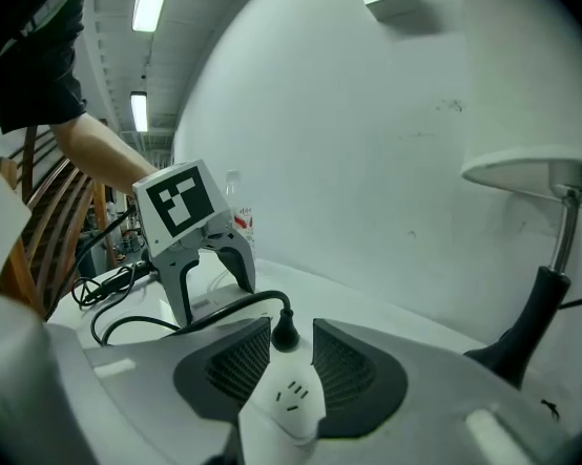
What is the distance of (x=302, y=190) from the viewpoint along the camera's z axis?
34.0cm

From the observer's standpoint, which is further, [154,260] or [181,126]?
[181,126]

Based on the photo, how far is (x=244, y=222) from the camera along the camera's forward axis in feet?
1.015

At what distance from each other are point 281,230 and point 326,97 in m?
0.315

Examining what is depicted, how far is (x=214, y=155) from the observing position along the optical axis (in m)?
0.716

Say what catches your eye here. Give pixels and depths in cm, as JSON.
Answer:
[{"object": "black plug", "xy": [287, 334], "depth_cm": 13.4}]

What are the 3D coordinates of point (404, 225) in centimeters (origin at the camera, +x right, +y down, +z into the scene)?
(16.5, -1.3, 20.2)

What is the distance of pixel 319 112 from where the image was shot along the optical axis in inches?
10.78

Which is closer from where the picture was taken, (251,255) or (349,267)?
(251,255)

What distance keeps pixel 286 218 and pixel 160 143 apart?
423.3cm

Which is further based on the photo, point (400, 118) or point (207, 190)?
point (400, 118)

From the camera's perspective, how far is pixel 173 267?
15.0 cm

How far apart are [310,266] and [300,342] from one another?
0.695ft

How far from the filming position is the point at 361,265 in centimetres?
26.0

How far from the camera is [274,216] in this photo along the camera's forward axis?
42.3 cm

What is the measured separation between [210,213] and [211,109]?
3.110 feet

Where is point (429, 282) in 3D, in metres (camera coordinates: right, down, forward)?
(0.200, 0.070, 0.180)

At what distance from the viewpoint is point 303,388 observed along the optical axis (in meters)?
0.095
